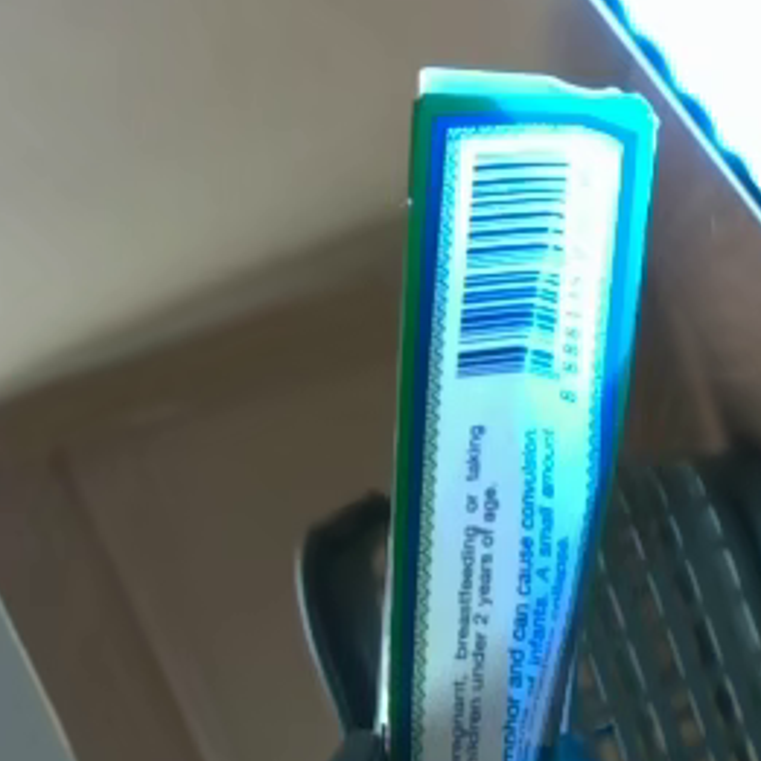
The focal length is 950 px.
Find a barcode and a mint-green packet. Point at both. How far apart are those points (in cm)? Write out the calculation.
Barcode: pixel (514, 217), depth ≈ 7.4 cm
Mint-green packet: pixel (532, 144), depth ≈ 7.3 cm
Difference across the image ≈ 0.6 cm
Depth difference = 7.4 − 7.3 = 0.1 cm
Total distance = √(difference across the image² + depth difference²) = √(0.6² + 0.1²) = 0.6 cm
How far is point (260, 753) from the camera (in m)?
1.00
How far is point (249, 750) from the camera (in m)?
1.00
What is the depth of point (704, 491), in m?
0.54
